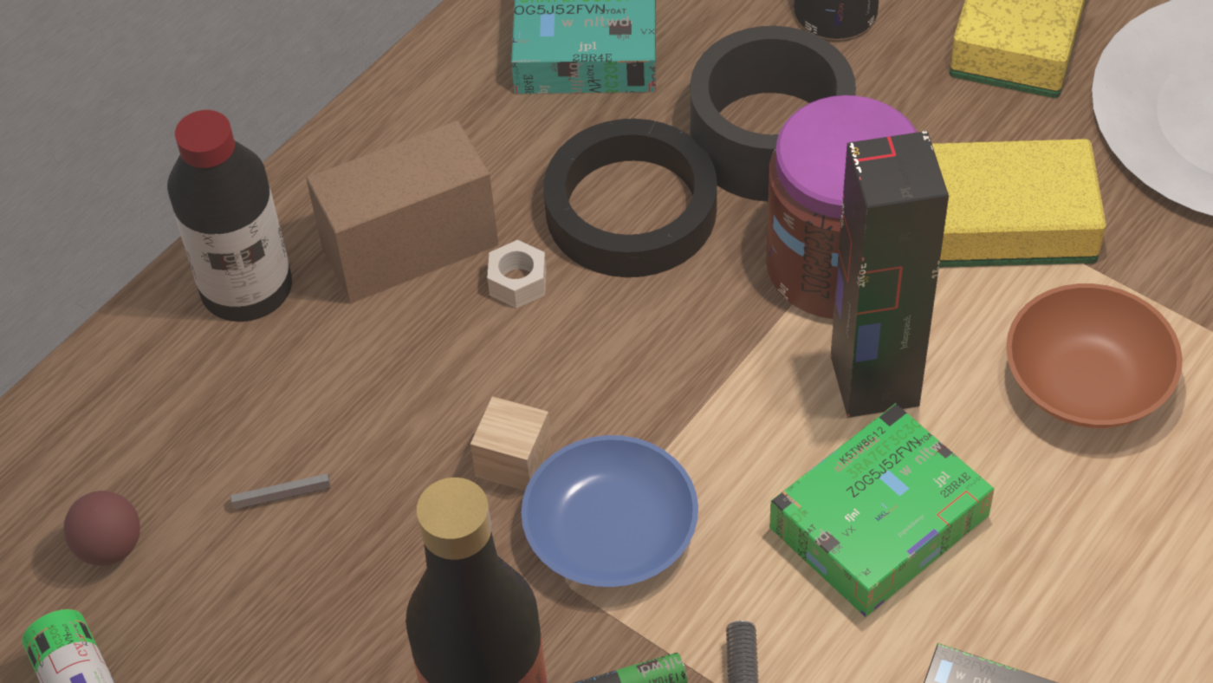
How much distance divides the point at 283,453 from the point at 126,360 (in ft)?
0.383

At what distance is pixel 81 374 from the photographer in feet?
4.107

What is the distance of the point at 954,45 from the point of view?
1.337 metres

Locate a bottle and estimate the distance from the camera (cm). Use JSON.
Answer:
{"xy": [470, 597], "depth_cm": 95.0}

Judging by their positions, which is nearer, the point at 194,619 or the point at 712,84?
the point at 194,619

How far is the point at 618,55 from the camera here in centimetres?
134.0

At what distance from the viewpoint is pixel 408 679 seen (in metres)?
1.131

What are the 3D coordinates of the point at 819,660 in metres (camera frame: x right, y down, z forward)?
(0.109, 0.164, 1.128)

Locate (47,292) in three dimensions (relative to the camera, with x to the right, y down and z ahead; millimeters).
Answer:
(-625, -55, 2458)

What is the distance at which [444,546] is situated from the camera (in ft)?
3.006

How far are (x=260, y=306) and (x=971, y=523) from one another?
16.57 inches

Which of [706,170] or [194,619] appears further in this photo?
[706,170]

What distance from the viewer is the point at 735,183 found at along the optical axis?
1302mm

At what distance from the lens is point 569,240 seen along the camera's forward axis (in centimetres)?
127.3

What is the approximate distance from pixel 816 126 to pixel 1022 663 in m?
0.308

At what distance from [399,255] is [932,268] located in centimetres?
32.0

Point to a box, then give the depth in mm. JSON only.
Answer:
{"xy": [880, 509], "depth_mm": 1145}

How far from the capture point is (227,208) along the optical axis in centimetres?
119.2

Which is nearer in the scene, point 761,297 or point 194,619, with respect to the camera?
point 194,619
